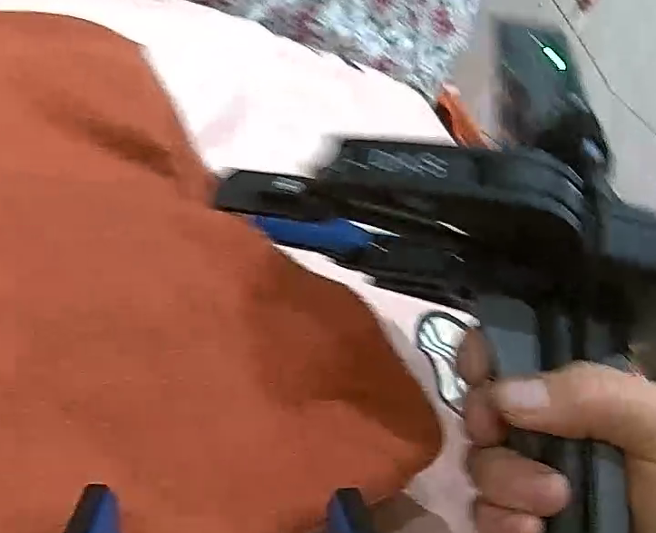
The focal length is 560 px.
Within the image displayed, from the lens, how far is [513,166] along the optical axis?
0.517 ft

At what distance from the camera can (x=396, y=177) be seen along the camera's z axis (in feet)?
0.540

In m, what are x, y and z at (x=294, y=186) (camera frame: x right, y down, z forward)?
(-0.012, -0.029, 0.203)

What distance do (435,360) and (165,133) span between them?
192mm

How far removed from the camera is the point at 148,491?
14.6 centimetres

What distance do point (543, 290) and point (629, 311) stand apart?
0.102 ft

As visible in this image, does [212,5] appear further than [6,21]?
Yes

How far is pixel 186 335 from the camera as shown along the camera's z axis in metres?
0.194

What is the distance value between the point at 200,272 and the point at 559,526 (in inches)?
6.26

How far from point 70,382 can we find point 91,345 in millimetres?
17

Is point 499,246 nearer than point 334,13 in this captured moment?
Yes

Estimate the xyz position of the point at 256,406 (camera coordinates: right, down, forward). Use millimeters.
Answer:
(-25, 49, 191)

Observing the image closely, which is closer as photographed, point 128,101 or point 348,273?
point 128,101

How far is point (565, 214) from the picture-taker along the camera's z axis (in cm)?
15.2

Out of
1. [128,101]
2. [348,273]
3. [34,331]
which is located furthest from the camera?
[348,273]

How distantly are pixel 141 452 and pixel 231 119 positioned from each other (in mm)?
272

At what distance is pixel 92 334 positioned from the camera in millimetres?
171

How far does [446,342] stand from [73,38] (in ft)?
0.904

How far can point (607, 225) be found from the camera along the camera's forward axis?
159 mm

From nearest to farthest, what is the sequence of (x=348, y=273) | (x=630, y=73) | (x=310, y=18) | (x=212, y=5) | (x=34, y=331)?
1. (x=34, y=331)
2. (x=348, y=273)
3. (x=212, y=5)
4. (x=310, y=18)
5. (x=630, y=73)

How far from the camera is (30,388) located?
0.477ft

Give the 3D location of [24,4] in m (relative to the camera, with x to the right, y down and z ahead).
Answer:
(-0.203, -0.199, 0.328)

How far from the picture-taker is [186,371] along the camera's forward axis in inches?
7.27
